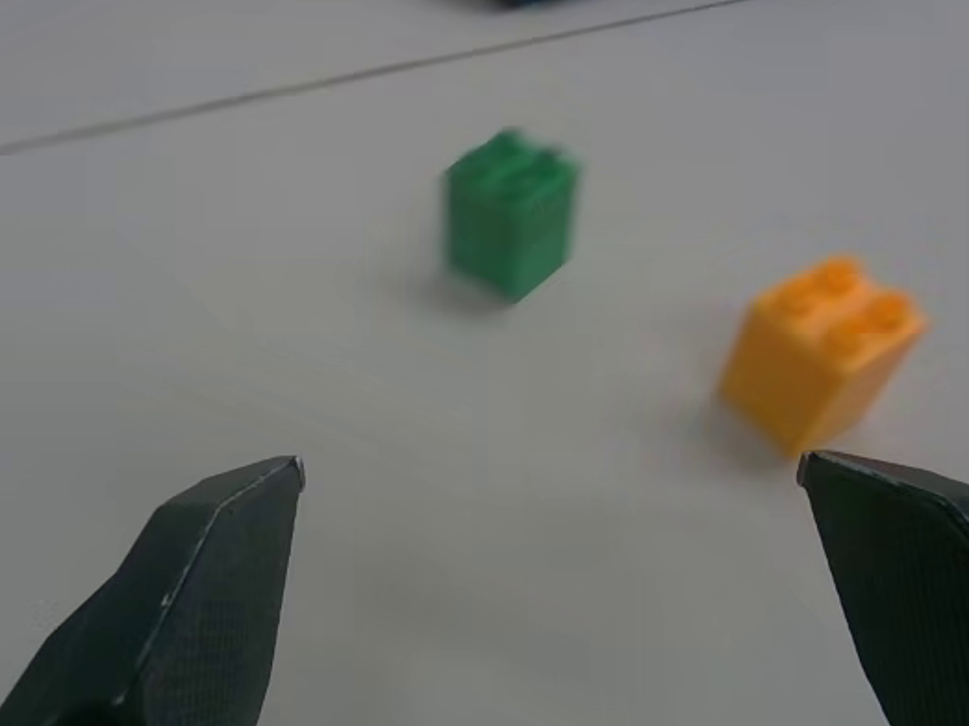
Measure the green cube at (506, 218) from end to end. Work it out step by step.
Physical size: about 4.8 cm
Edge pixels: (498, 295), (517, 130)
Apparent size = sqrt((517 - 498)^2 + (295 - 130)^2) = 166 px
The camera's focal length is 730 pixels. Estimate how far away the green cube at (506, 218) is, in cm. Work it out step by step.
Depth = focal length * physical size / apparent size = 730 * 4.8 / 166 = 21.1 cm
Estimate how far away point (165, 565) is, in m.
0.065
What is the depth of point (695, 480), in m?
0.166
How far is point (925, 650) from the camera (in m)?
0.073
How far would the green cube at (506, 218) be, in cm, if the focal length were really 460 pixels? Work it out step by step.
Depth = focal length * physical size / apparent size = 460 * 4.8 / 166 = 13.3 cm
